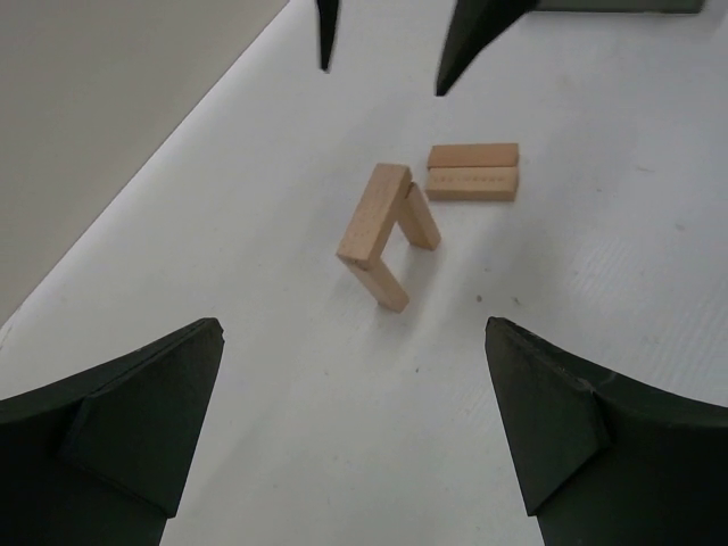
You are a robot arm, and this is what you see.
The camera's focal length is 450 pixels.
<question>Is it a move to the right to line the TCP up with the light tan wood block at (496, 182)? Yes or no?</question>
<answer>Yes.</answer>
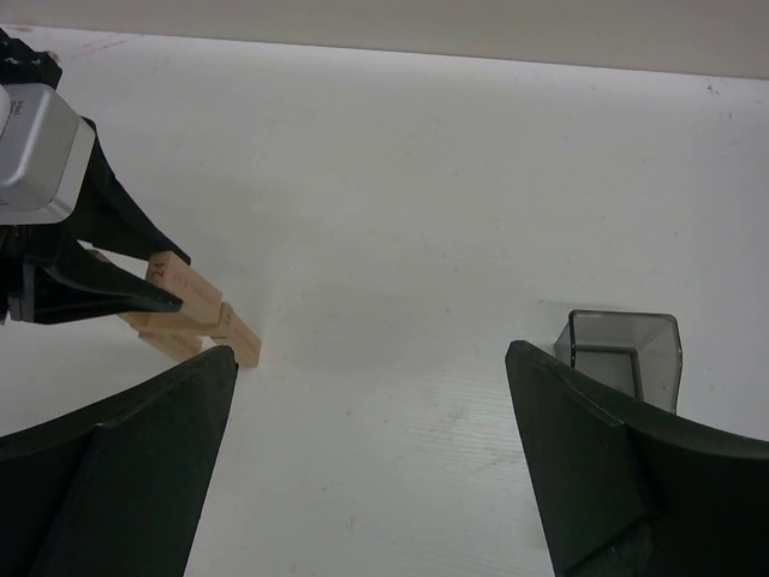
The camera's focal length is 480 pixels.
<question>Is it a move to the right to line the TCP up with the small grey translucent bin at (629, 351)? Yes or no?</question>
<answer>Yes.</answer>
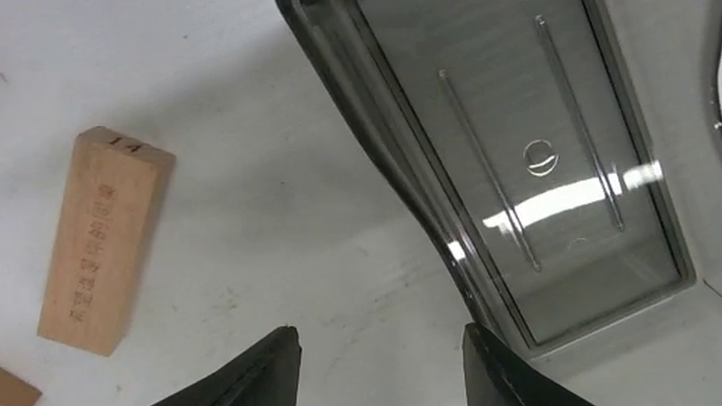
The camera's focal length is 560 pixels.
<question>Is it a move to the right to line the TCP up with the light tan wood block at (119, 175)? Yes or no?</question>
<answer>No.</answer>
